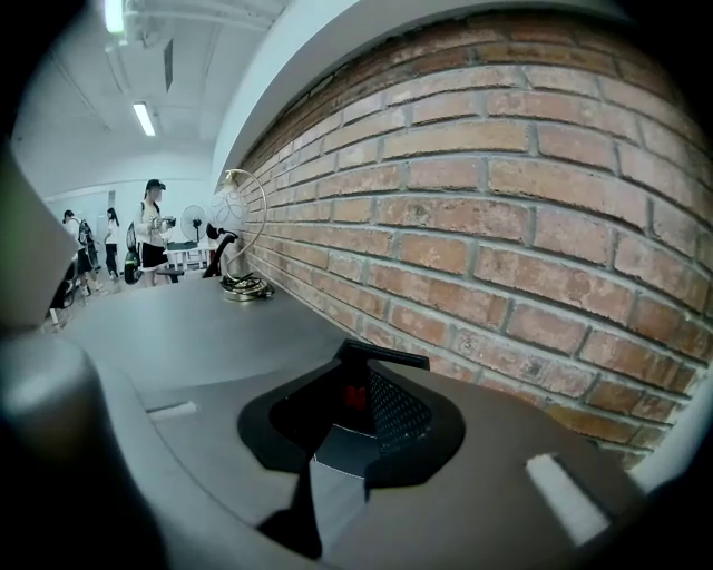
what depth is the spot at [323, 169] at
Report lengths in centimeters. 37.1 cm.
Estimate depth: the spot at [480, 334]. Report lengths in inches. 7.8 in.
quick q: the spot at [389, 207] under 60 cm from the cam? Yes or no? Yes.
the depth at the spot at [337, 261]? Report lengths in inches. 14.9 in.
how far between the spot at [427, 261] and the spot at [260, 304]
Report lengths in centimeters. 47.1 cm.
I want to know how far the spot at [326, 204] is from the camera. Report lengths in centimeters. 37.7 cm.
